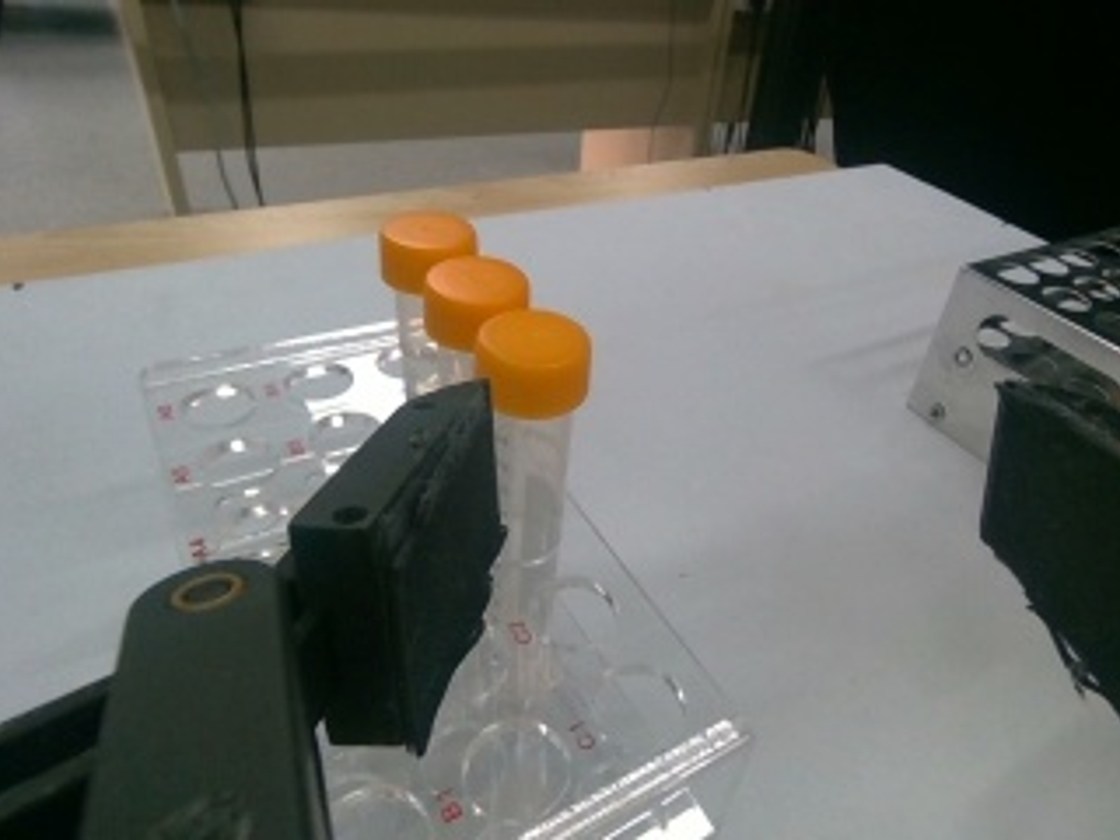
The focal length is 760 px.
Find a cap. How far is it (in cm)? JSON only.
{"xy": [533, 344], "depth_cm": 13.5}
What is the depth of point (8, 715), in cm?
19.2
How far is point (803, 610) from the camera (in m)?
0.253
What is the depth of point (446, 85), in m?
1.498
